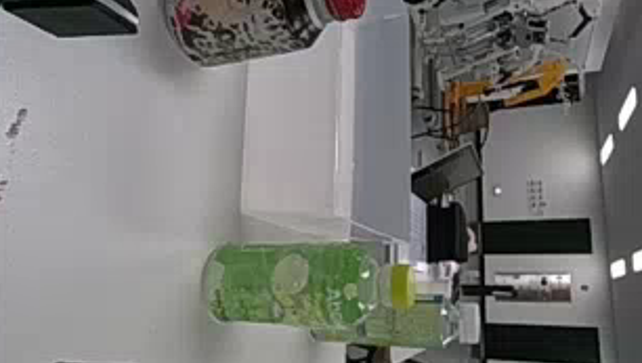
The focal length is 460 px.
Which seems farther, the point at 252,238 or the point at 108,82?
the point at 252,238

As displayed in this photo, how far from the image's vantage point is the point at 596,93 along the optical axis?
7108 millimetres

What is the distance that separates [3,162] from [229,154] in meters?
0.178

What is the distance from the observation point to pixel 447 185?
1.508 m

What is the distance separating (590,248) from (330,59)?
26.181ft

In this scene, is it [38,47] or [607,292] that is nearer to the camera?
[38,47]

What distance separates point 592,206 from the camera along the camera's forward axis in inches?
274.36

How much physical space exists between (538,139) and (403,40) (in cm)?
762.8

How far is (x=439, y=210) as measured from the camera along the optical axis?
155.1cm

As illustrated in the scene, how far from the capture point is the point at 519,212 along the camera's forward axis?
738.6cm

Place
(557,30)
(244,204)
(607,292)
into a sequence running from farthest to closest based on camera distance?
(607,292) → (557,30) → (244,204)

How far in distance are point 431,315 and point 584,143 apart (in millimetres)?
7884

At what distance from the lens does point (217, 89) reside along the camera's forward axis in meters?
0.373

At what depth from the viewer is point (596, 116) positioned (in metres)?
7.049

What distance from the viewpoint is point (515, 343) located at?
23.859 ft

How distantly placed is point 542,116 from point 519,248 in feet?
7.409

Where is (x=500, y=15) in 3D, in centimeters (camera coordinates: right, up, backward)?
(156.9, 145.1, -390.4)

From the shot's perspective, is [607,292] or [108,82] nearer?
[108,82]

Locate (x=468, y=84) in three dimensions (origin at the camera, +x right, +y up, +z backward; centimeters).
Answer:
(200.6, 130.7, -606.8)

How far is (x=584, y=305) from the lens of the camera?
692.9cm

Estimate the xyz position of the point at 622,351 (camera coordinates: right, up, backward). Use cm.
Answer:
(479.5, -271.1, -676.3)

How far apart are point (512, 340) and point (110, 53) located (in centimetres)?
823.2

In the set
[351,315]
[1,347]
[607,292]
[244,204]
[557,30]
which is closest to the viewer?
[1,347]
